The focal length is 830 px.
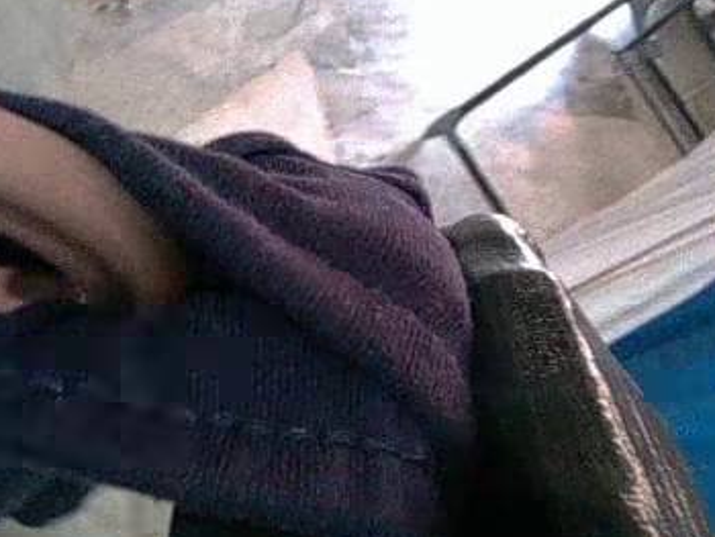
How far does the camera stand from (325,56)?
1286 mm

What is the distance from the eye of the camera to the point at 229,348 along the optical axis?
59 millimetres

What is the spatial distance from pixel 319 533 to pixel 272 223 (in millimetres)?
23

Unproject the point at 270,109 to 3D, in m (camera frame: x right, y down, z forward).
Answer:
(-0.124, -0.227, 1.170)

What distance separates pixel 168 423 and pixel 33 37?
3.414ft

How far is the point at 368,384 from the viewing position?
0.194 ft

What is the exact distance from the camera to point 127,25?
107.2 centimetres

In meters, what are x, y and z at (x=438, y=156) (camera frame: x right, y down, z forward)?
(0.129, -0.183, 1.348)

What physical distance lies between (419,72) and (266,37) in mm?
309

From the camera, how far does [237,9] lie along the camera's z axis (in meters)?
1.21

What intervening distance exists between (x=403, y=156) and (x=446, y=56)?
11.18 inches

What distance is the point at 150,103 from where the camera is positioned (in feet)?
3.43

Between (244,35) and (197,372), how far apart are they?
1.20m

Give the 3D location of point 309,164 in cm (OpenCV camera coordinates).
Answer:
(-0.5, -1.0, 8.2)

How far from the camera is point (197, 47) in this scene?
3.701ft

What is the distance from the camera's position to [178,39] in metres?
1.12

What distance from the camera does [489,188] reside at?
136.1cm
